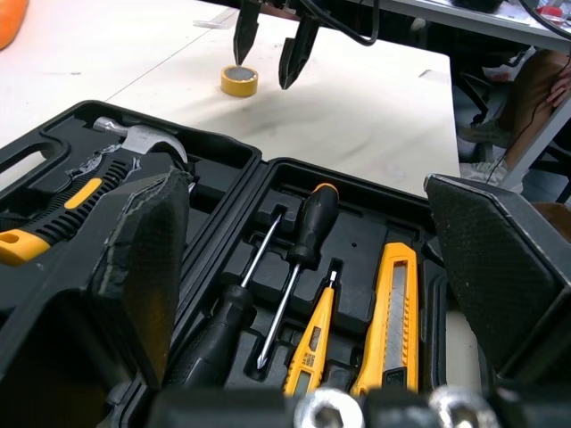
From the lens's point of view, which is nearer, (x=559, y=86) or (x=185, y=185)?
(x=185, y=185)

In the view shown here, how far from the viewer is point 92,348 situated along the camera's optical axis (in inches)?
2.37

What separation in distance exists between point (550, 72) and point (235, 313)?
4.526 feet

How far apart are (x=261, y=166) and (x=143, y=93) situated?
238 mm

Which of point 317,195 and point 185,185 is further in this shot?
point 317,195

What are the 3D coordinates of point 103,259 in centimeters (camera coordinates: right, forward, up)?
(-3.0, 5.7, -0.8)

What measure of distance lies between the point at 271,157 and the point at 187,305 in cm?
21.1

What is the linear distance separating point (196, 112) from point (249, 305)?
0.279 meters

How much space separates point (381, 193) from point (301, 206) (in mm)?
67

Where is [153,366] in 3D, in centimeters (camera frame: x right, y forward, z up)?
(-2.6, 6.9, -3.0)

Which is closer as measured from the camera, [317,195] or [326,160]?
[317,195]

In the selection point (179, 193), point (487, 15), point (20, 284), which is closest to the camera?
point (179, 193)

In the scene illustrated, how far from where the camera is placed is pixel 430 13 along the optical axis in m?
0.862

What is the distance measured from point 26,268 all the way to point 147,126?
157 mm

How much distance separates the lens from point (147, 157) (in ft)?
0.931

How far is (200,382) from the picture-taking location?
0.564 feet

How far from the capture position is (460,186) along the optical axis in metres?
0.083

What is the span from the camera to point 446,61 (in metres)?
0.672

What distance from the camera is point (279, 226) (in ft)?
0.859

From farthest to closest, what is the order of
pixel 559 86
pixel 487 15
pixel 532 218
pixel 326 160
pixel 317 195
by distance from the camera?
pixel 559 86, pixel 487 15, pixel 326 160, pixel 317 195, pixel 532 218

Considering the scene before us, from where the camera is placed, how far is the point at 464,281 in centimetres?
8.0

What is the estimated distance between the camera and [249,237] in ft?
0.827

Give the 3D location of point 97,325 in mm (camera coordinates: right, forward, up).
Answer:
(-31, 58, -19)
